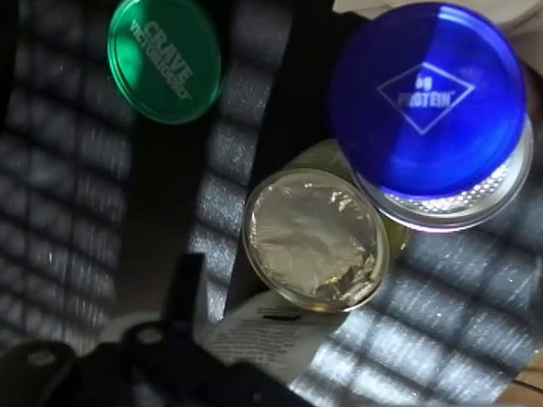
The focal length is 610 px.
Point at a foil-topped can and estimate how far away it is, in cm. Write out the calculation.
Pixel: (316, 240)
Opposite edges: (262, 181), (367, 299)
Apparent size = √((367 − 262)² + (299 − 181)²) = 158 px
Physical size ≈ 8.6 cm
Distance from the camera = focal length × physical size / apparent size = 610 × 8.6 / 158 = 33.2 cm
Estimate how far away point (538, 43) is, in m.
0.289
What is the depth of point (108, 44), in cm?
41.2
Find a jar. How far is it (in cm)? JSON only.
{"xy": [471, 207], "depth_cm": 27.6}
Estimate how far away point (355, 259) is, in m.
0.324
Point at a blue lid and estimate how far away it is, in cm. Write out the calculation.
Pixel: (430, 101)
Opposite edges: (427, 3), (427, 198)
Apparent size = 198 − 3 = 195 px
Physical size ≈ 6.8 cm
Distance from the camera = focal length × physical size / apparent size = 610 × 6.8 / 195 = 21.3 cm
